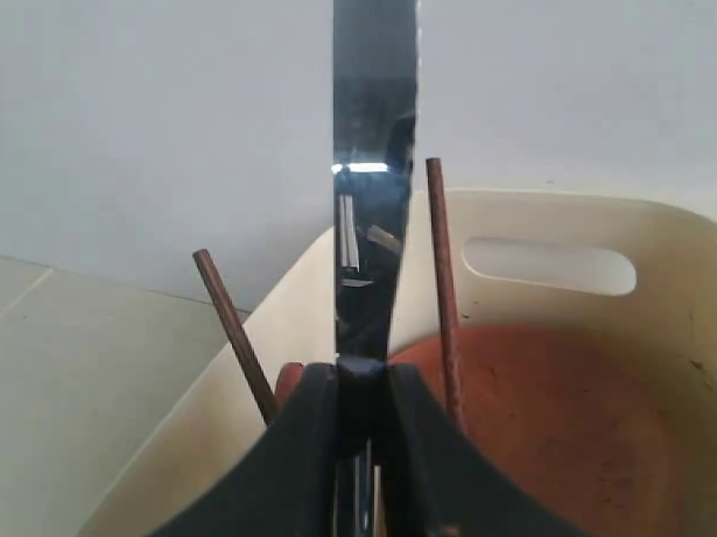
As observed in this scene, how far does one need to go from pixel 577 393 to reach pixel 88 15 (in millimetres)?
308

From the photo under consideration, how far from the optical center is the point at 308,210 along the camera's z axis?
334 millimetres

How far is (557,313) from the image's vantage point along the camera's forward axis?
0.879 ft

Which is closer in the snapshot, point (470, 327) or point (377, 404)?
point (377, 404)

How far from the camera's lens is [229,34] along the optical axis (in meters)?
0.266

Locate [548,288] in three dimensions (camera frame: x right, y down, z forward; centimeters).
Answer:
(8.5, 0.9, 26.0)

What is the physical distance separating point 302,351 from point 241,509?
19.0 cm

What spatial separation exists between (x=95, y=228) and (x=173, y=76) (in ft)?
0.806

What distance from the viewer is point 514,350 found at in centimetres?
27.1

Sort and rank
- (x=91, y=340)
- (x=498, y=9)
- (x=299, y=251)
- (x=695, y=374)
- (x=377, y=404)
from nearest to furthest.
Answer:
(x=377, y=404)
(x=498, y=9)
(x=695, y=374)
(x=299, y=251)
(x=91, y=340)

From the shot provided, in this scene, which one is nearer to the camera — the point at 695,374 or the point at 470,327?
the point at 695,374

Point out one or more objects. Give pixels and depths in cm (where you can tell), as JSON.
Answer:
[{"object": "brown wooden plate", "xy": [545, 422], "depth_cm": 24.1}, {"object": "dark chopsticks", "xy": [443, 282]}]

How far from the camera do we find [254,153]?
321 mm

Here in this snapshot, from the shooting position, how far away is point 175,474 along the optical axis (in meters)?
0.213

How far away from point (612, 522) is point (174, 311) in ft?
1.301

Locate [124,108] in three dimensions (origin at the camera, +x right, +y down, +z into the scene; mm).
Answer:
(-144, -99, 353)

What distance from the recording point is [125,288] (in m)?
0.563

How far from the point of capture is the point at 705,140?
193 millimetres
